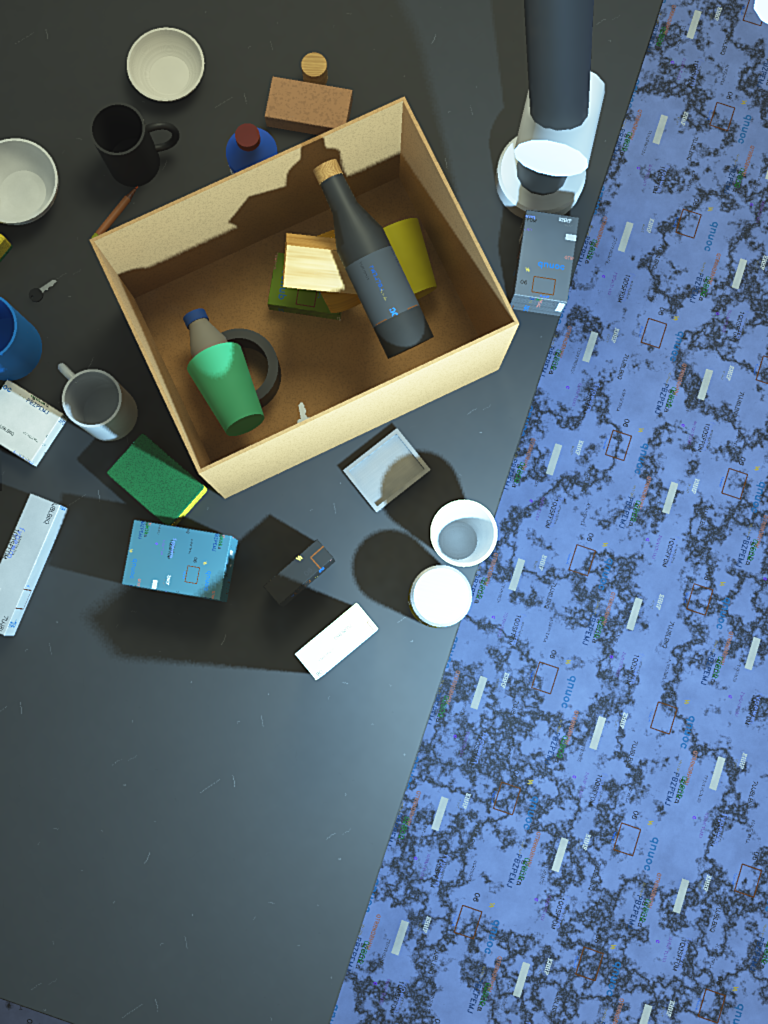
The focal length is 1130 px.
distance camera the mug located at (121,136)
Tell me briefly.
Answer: Roughly 152 cm from the viewpoint.
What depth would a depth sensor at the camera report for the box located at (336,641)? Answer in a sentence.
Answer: It's 127 cm away.
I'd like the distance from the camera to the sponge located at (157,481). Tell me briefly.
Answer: Approximately 145 cm.
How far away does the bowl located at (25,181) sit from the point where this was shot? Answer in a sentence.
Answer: I'd estimate 152 cm.
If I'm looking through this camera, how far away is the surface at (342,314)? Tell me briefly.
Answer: 151 cm or so.
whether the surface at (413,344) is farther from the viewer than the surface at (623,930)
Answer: No
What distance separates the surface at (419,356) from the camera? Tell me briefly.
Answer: Estimated at 150 cm.
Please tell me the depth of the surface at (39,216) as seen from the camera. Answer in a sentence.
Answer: Its depth is about 149 cm.
